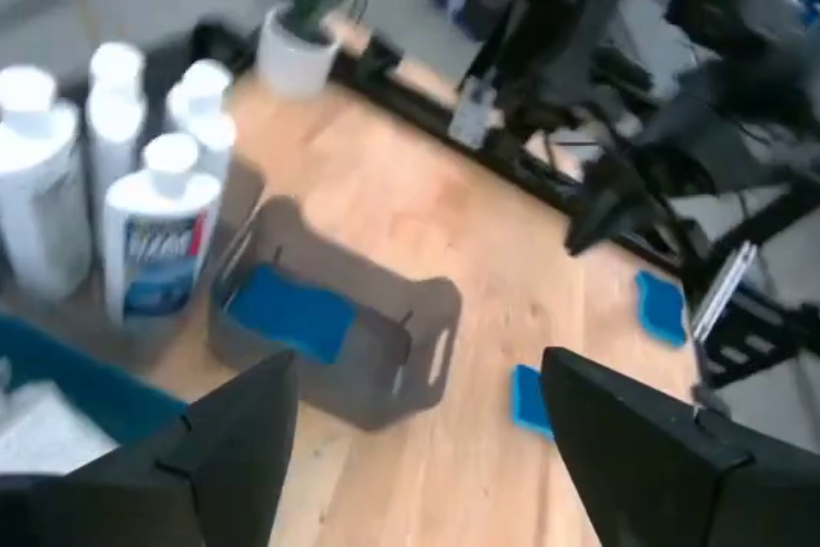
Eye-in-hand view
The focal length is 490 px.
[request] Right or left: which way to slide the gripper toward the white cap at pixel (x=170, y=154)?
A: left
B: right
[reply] A: left
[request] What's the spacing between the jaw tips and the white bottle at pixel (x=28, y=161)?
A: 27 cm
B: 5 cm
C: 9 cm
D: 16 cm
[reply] A: 27 cm
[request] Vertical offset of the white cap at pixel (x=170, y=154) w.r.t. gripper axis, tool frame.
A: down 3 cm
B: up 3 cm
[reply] B: up 3 cm
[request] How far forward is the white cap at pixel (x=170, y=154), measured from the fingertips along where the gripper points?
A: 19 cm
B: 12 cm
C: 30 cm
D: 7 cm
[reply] A: 19 cm
